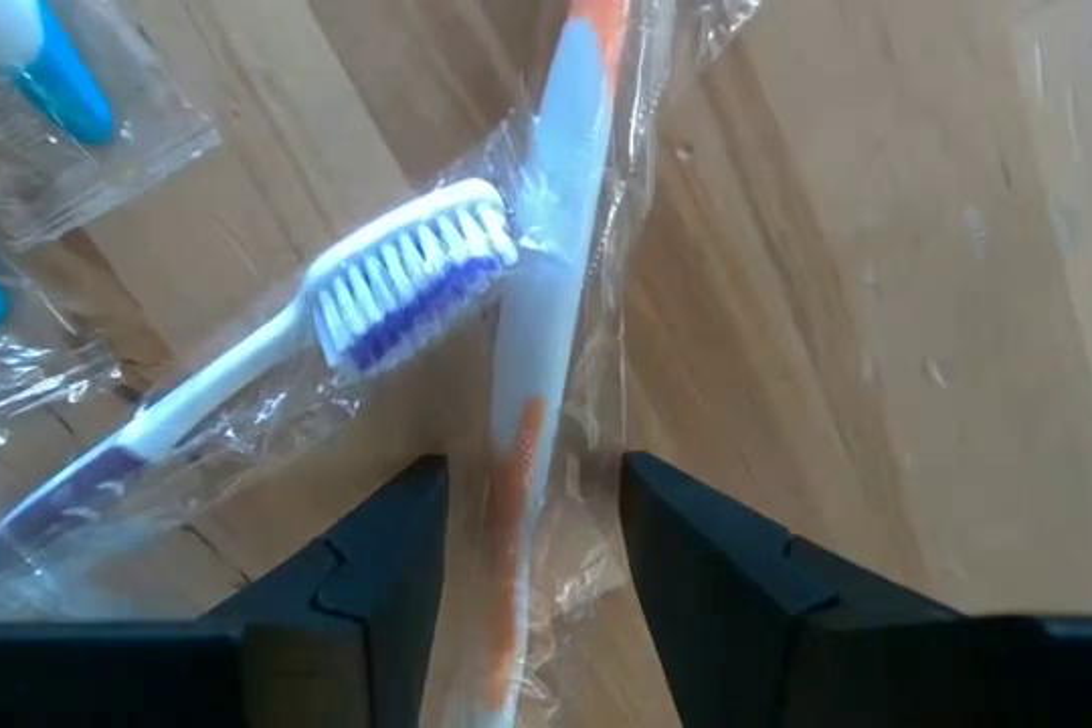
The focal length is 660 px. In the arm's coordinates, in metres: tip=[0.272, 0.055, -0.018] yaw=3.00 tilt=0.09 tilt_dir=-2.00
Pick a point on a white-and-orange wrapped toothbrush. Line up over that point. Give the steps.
White-and-orange wrapped toothbrush: pixel (538, 405)
Going straight down, the gripper lands at: (544, 474)
Offset right in the image ≈ -0.002 m
Offset up in the image ≈ 0.016 m
Image right, in the arm's axes = (cos(yaw), sin(yaw)) = (cos(3.00), sin(3.00)) = (-0.990, 0.141)
Image up, in the arm's axes = (-sin(yaw), cos(yaw)) = (-0.141, -0.990)
Move = offset right × image right + offset up × image up = -0.002 × (-0.990, 0.141) + 0.016 × (-0.141, -0.990) = (0.000, -0.016) m
Target = tip + move = (0.272, 0.055) + (0.000, -0.016) = (0.272, 0.039) m
Distance to move = √(0.000² + (-0.016)²) = 0.016 m
Lined up before the move (within 0.02 m)? 0.016 < 0.02, so yes
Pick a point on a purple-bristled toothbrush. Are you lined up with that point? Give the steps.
Purple-bristled toothbrush: pixel (338, 324)
Going straight down, the gripper lands at: (544, 474)
Offset right in the image ≈ -0.029 m
Offset up in the image ≈ 0.029 m
Image right, in the arm's axes = (cos(yaw), sin(yaw)) = (cos(3.00), sin(3.00)) = (-0.990, 0.141)
Image up, in the arm's axes = (-sin(yaw), cos(yaw)) = (-0.141, -0.990)
Move = offset right × image right + offset up × image up = -0.029 × (-0.990, 0.141) + 0.029 × (-0.141, -0.990) = (0.025, -0.033) m
Target = tip + move = (0.272, 0.055) + (0.025, -0.033) = (0.297, 0.022) m
Distance to move = √(0.025² + (-0.033)²) = 0.041 m
Lined up (within 0.02 m)? 0.041 ≥ 0.02, so no
